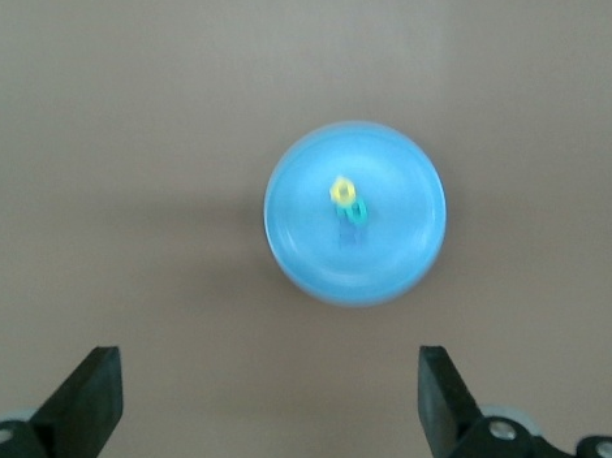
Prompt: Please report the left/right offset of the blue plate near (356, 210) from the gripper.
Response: Something like 68 millimeters right.

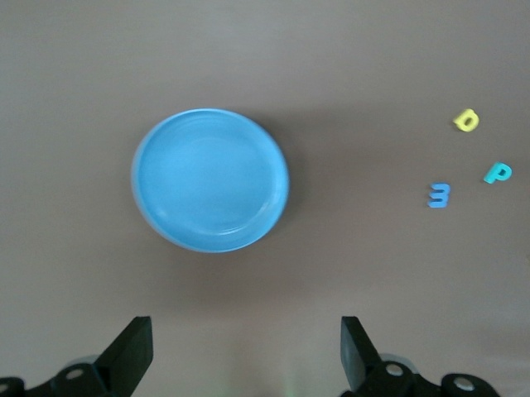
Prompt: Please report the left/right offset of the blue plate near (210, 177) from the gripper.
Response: Something like 66 millimeters left.

